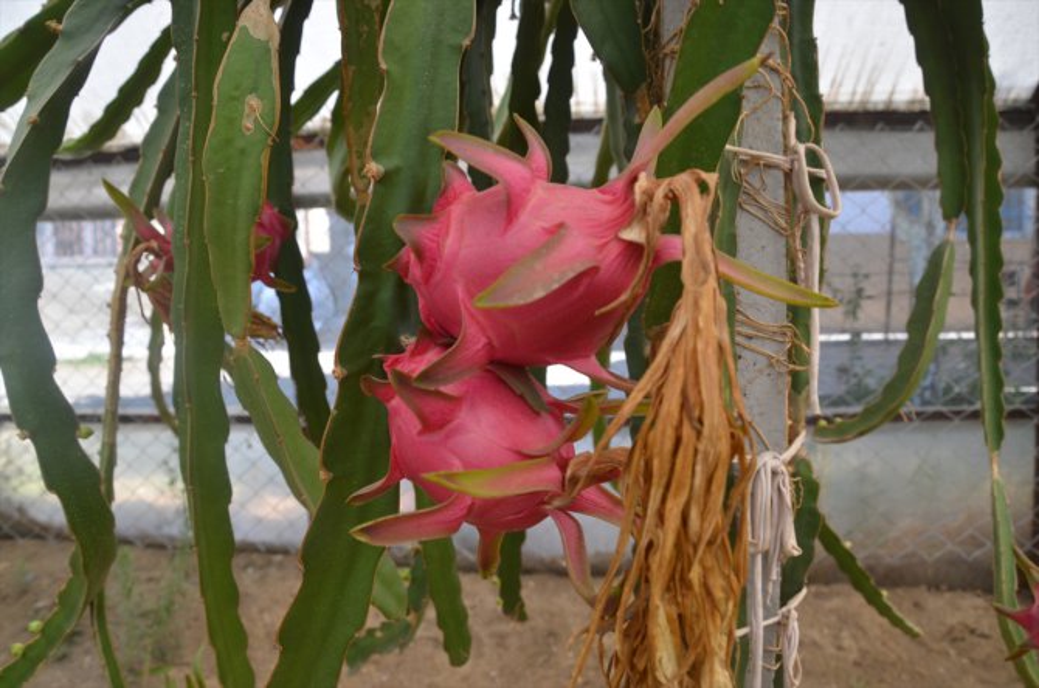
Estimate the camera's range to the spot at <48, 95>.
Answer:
From where the picture was taken, the spot at <48, 95> is about 73.0 centimeters away.
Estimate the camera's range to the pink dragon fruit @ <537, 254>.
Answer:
From where the picture was taken, the pink dragon fruit @ <537, 254> is about 48.6 centimeters away.
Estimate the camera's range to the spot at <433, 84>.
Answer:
From where the picture was taken, the spot at <433, 84> is about 59.6 centimeters away.
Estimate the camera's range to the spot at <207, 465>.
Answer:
From where the picture was taken, the spot at <207, 465> is about 67.6 centimeters away.
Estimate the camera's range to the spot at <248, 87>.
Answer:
From where the picture was taken, the spot at <248, 87> is about 63.5 centimeters away.
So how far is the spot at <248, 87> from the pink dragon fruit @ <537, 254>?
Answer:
Measured in 3D, the distance from the spot at <248, 87> to the pink dragon fruit @ <537, 254> is 23.7 centimeters.
